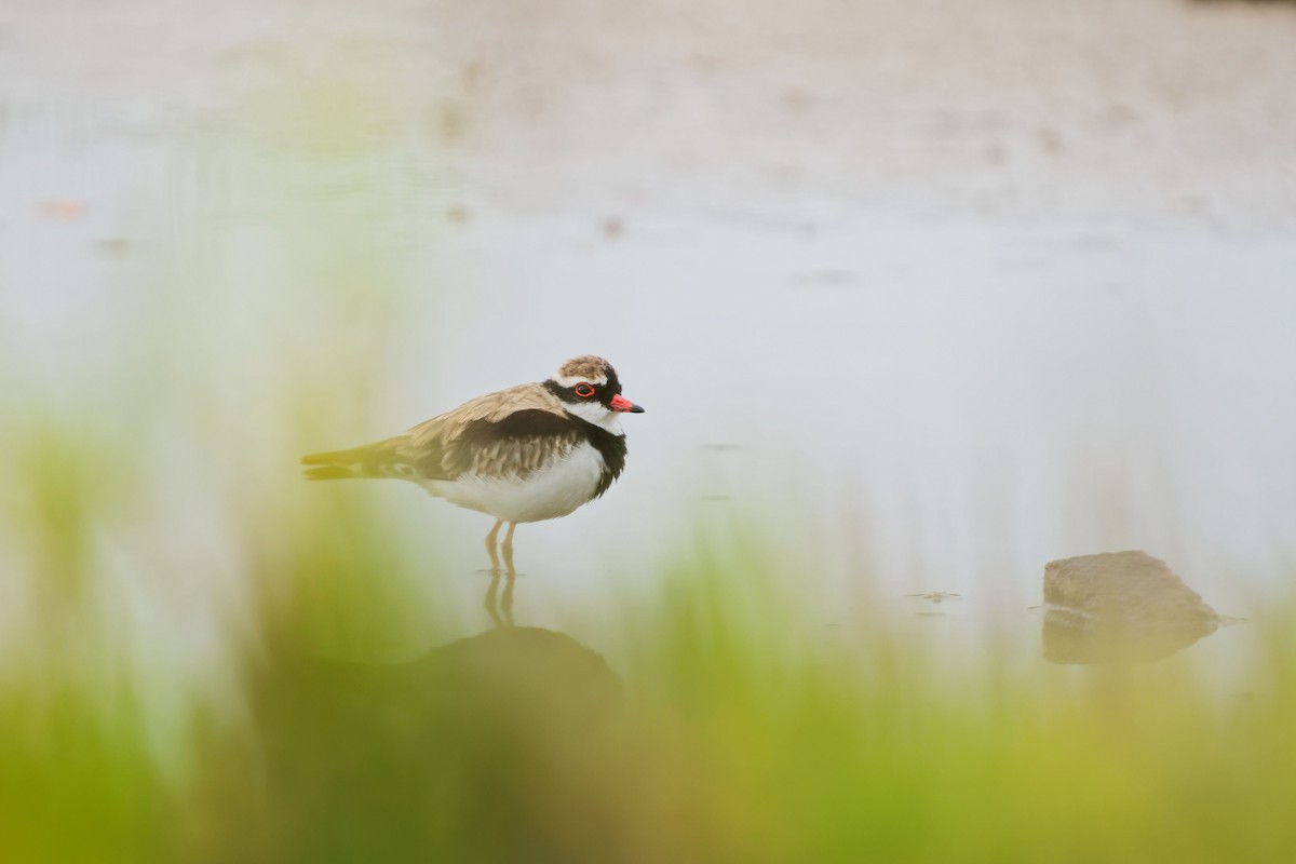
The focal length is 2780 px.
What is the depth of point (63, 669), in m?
1.060
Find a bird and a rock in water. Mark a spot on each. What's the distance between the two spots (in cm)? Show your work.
Bird: pixel (507, 449), depth ~ 144.7 cm
Rock in water: pixel (1120, 610), depth ~ 134.0 cm
Gap in the image plane ~ 31.1 cm
Depth gap = 144.7 - 134.0 = 10.7 cm
Straight-line distance = sqrt(gap in the image plane**2 + depth gap**2) = sqrt(31.1**2 + 10.7**2) = 32.9 cm
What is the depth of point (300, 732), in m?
1.058
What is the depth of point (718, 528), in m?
1.102
